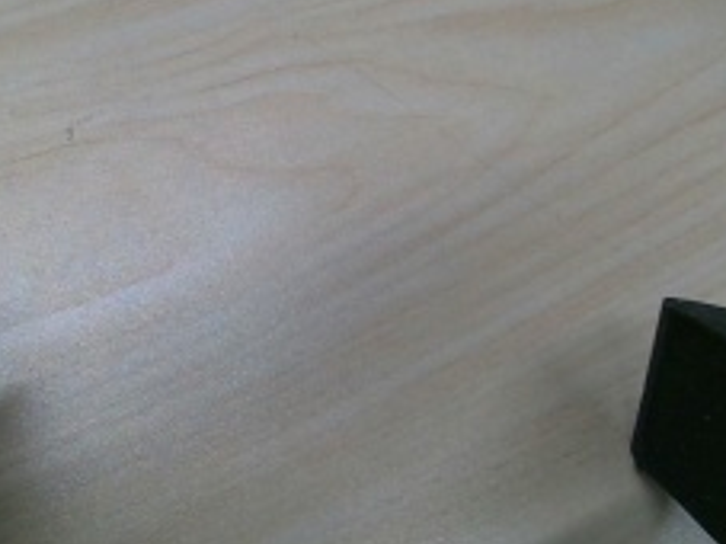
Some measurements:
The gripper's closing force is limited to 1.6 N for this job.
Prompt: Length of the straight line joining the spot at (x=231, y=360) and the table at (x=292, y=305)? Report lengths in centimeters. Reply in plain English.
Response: I'd say 2 cm.

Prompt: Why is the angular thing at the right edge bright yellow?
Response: It isn't yellow; it's black.

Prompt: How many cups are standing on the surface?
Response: There are no cups in view.

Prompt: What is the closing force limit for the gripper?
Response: 1.6 N

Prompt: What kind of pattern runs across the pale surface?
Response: Wavy wood grain

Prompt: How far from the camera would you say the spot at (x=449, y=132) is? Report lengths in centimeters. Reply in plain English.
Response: 18 cm from the camera.

